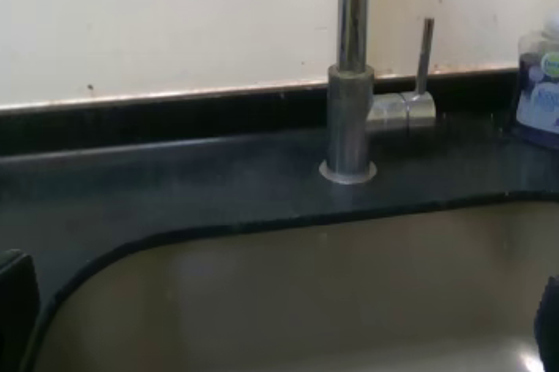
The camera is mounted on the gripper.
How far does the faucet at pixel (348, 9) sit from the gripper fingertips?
29.7 cm

